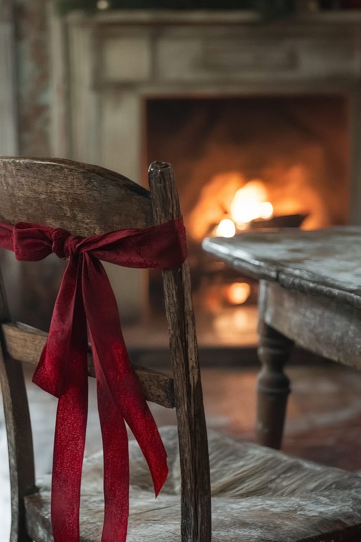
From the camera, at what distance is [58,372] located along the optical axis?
971 millimetres

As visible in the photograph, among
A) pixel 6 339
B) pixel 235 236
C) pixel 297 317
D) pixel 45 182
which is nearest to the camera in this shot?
pixel 45 182

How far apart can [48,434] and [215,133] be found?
2005mm

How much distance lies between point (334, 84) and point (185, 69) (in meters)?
0.72

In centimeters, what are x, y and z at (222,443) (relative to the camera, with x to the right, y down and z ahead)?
(7, 29, 134)

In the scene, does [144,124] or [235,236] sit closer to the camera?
[235,236]

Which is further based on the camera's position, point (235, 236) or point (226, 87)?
point (226, 87)

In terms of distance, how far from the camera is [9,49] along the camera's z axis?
12.0 ft

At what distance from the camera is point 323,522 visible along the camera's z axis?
41.4 inches

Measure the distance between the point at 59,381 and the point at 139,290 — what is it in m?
2.83

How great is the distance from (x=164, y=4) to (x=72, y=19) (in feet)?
1.39

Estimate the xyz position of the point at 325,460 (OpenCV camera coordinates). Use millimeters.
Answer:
(440, 577, 2419)

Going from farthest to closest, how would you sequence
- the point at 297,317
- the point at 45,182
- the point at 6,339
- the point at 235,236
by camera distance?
the point at 235,236 > the point at 297,317 > the point at 6,339 > the point at 45,182

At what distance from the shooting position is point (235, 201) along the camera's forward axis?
4078 mm

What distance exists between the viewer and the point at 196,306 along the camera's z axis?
4.02 m

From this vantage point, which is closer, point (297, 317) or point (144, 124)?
point (297, 317)

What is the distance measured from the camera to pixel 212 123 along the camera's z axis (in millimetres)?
4076

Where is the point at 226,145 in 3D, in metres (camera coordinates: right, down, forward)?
(0.24, -0.65, 4.09)

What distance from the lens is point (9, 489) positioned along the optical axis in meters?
2.27

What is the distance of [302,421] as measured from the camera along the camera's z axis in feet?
9.10

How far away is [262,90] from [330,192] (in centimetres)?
71

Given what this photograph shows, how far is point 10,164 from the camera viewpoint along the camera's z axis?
962 mm

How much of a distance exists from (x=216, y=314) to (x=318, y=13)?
149 cm
